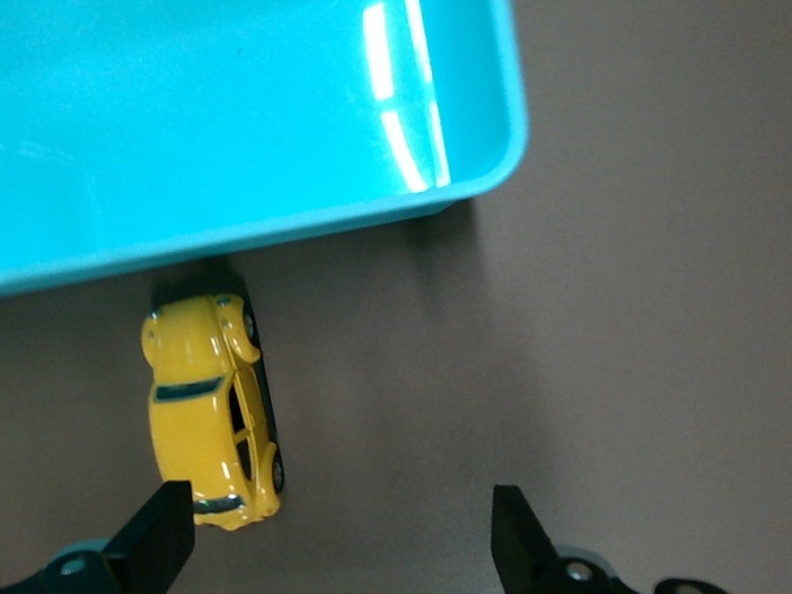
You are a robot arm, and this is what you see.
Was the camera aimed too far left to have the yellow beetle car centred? no
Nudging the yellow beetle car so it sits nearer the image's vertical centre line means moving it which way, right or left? right
